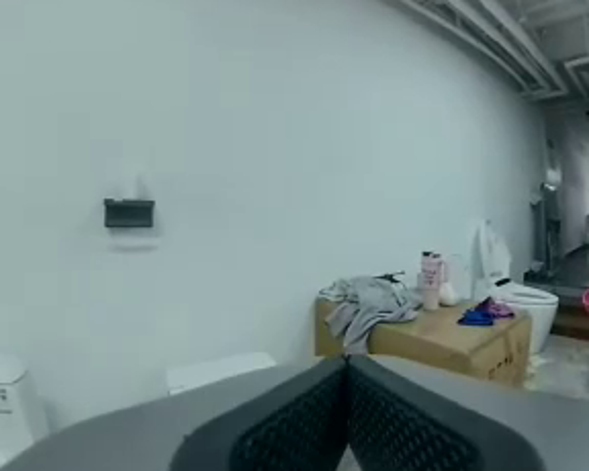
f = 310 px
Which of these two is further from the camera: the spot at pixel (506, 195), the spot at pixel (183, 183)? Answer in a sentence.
Of the spot at pixel (506, 195) and the spot at pixel (183, 183), the more distant from the viewpoint is the spot at pixel (506, 195).
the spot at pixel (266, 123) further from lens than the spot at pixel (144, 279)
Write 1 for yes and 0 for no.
1
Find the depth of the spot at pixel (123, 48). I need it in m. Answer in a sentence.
The distance from the camera to the spot at pixel (123, 48) is 0.99 m.
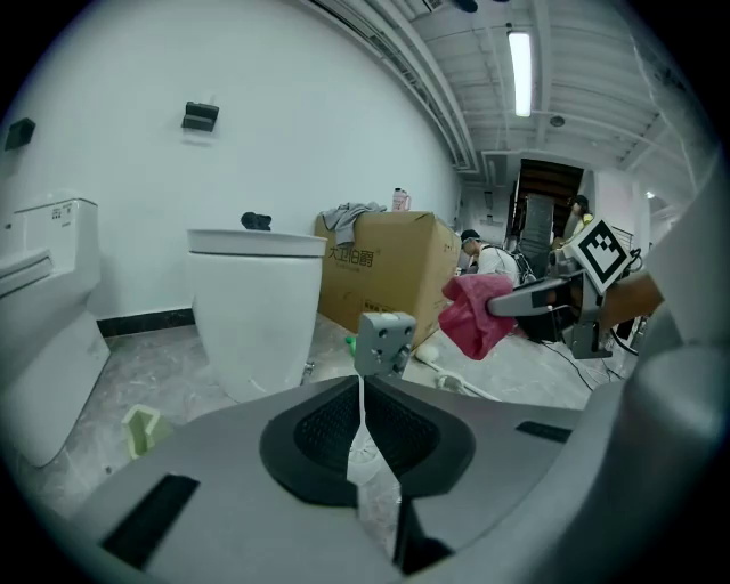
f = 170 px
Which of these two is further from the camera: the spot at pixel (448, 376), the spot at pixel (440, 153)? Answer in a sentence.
Of the spot at pixel (448, 376) and the spot at pixel (440, 153), the more distant from the viewpoint is the spot at pixel (440, 153).
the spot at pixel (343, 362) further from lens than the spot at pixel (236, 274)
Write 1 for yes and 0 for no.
1
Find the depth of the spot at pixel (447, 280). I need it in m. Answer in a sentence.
The distance from the camera to the spot at pixel (447, 280) is 0.92 m.
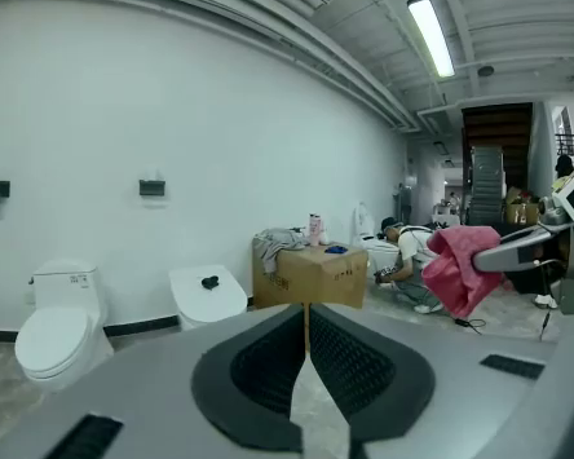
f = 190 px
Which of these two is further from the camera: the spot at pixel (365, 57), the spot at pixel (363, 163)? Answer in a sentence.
Of the spot at pixel (365, 57) and the spot at pixel (363, 163), the more distant from the viewpoint is the spot at pixel (363, 163).
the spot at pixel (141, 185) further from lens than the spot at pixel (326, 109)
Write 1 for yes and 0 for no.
0
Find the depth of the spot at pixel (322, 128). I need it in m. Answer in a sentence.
The distance from the camera to the spot at pixel (322, 128) is 2.09 m.
